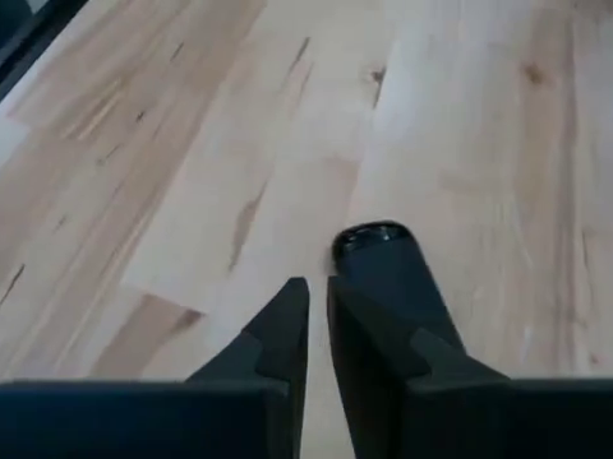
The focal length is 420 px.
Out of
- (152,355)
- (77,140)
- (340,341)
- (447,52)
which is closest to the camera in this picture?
(340,341)

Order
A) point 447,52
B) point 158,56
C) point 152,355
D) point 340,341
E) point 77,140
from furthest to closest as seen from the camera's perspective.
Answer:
point 447,52, point 158,56, point 77,140, point 152,355, point 340,341

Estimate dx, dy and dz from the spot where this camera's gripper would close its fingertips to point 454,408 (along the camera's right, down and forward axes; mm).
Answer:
(12, 1, -63)

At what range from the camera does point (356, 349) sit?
7.8 cm

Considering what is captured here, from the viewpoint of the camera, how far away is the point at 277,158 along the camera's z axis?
0.217 metres

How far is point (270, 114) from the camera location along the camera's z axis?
9.02 inches

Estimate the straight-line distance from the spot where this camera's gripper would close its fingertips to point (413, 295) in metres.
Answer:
0.078

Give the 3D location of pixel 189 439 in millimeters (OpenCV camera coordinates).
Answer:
(-10, 18, 35)

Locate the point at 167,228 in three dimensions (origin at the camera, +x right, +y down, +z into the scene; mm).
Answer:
(-63, 0, 185)

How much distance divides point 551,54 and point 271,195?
24.3 cm

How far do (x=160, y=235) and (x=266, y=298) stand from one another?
0.055 m

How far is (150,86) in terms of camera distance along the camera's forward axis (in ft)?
0.723

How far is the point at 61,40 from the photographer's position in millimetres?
222

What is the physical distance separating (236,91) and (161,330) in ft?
0.453

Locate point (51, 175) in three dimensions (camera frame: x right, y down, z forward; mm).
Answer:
(-117, -25, 183)

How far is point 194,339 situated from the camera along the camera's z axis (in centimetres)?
16.2

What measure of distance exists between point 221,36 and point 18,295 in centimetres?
18.1

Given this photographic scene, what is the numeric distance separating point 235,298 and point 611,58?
1.090ft

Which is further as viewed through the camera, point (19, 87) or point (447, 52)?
point (447, 52)

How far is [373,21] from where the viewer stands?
284 mm

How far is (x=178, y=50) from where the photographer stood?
0.774 feet

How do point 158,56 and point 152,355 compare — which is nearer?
point 152,355

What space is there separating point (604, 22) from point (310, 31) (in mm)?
245

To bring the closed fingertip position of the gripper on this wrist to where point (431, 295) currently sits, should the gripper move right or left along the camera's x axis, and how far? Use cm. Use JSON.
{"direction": "right", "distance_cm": 4.8}

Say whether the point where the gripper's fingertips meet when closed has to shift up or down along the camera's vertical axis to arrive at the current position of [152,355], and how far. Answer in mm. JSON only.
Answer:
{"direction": "down", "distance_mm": 29}

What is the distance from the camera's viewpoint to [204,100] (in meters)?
0.224
